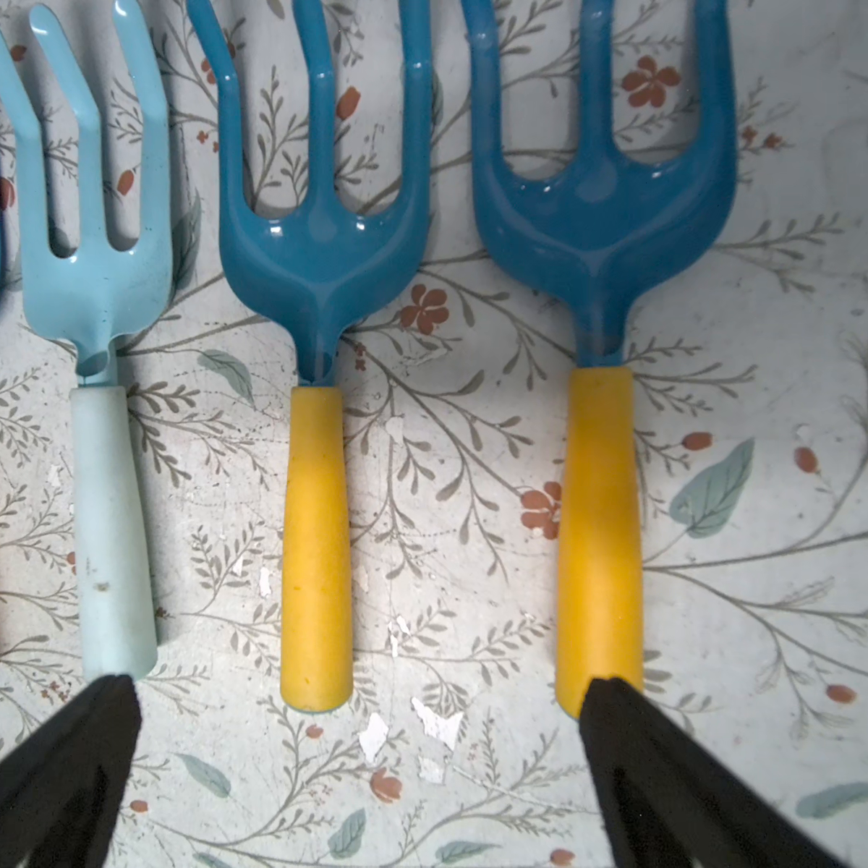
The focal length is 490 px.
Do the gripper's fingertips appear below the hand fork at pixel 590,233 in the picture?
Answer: Yes.
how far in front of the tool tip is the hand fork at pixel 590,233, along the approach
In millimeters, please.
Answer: 95 mm along the approach axis.
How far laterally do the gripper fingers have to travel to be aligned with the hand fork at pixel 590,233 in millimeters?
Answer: About 67 mm to the right, I think.
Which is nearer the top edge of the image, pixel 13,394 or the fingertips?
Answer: Pixel 13,394 is closer to the top edge than the fingertips.
